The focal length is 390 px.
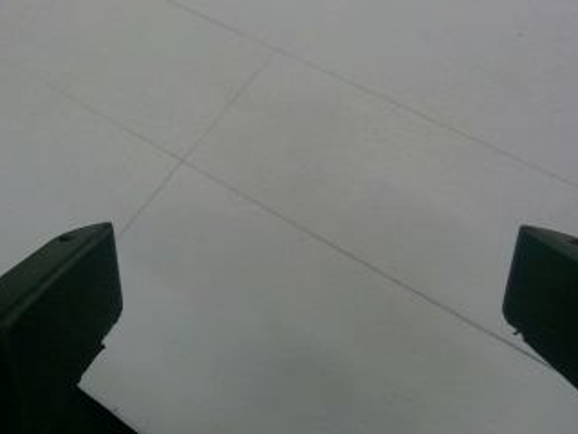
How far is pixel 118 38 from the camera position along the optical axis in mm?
238

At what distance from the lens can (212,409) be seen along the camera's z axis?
0.159 metres

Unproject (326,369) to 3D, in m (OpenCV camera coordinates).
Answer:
(0.016, 0.064, 0.166)

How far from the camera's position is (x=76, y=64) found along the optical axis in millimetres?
230

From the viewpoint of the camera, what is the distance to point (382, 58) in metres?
0.237

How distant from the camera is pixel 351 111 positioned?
0.724ft

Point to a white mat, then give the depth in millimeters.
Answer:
(298,136), 213 millimeters

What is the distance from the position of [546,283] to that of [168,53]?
0.747ft

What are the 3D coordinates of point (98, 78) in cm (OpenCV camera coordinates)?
(-11.2, -8.1, 22.5)

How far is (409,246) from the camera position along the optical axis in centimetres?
18.9

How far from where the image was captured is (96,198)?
0.639 ft

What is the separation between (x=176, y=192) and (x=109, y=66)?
98mm

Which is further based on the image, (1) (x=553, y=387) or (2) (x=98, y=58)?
(2) (x=98, y=58)

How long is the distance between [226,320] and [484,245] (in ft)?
0.416

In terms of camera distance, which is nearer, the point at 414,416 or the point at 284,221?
the point at 414,416

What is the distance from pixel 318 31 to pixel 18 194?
19.5cm

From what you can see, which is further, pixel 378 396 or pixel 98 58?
pixel 98 58

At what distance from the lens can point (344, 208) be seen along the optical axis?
196 mm
